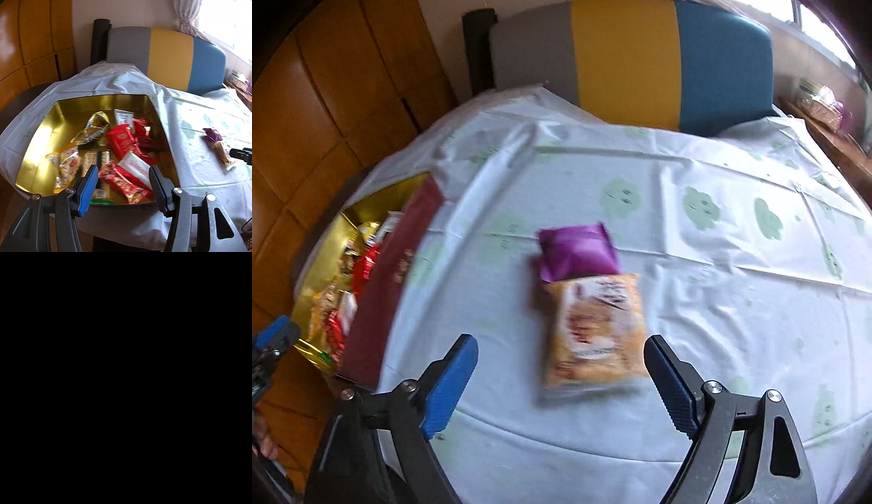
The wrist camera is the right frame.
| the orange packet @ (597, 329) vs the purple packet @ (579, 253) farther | The purple packet. |
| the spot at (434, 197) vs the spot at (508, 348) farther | The spot at (434, 197). |
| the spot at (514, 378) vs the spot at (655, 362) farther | The spot at (514, 378). |
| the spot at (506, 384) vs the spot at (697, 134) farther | The spot at (697, 134). |
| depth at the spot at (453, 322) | 7.4 inches. |
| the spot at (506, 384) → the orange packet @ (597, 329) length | 3.0 inches. |
